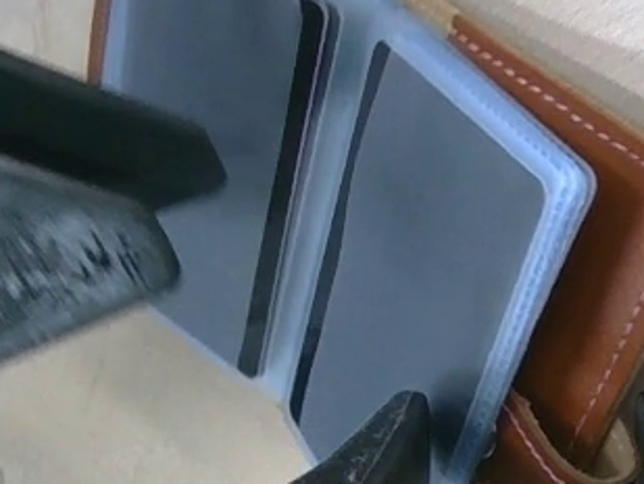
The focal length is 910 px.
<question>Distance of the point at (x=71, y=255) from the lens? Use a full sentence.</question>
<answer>Judging by eye, the point at (x=71, y=255) is 13.2cm from the camera.</answer>
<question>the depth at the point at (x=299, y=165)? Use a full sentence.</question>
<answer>The range from the camera to the point at (x=299, y=165) is 17.8cm.</answer>
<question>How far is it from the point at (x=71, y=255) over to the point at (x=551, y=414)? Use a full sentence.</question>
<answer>The direct distance between the point at (x=71, y=255) and the point at (x=551, y=414) works out to 7.3cm.</answer>
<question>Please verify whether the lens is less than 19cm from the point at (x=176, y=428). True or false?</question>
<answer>false</answer>
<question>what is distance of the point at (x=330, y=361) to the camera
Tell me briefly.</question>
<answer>The point at (x=330, y=361) appears at a camera distance of 17.9cm.</answer>
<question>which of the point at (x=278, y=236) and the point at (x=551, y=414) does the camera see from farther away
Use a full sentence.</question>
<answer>Between the point at (x=278, y=236) and the point at (x=551, y=414), the object deeper in the scene is the point at (x=278, y=236).</answer>
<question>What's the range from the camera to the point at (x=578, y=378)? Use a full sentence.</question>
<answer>In camera coordinates, the point at (x=578, y=378) has a depth of 13.4cm.</answer>
